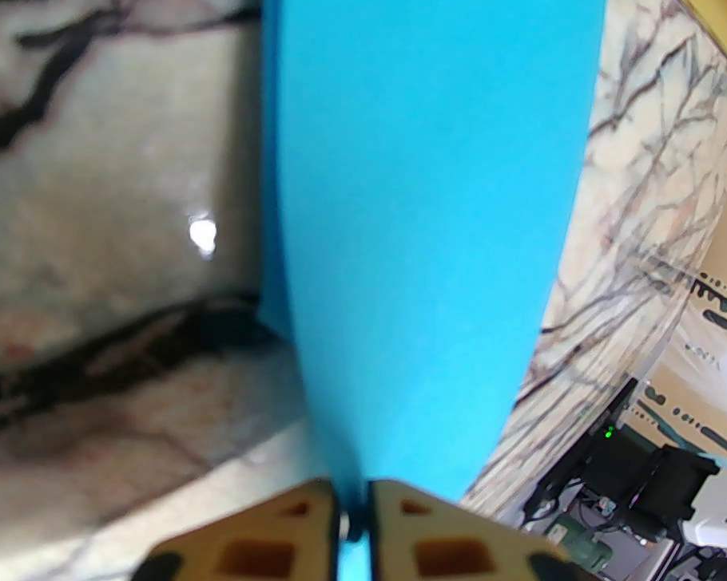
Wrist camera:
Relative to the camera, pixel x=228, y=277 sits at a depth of 75 millimetres.
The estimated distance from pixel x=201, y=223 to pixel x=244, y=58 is 22 millimetres.
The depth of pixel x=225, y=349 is 82 millimetres.
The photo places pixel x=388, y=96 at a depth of 73 millimetres.
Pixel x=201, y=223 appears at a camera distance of 67 millimetres.
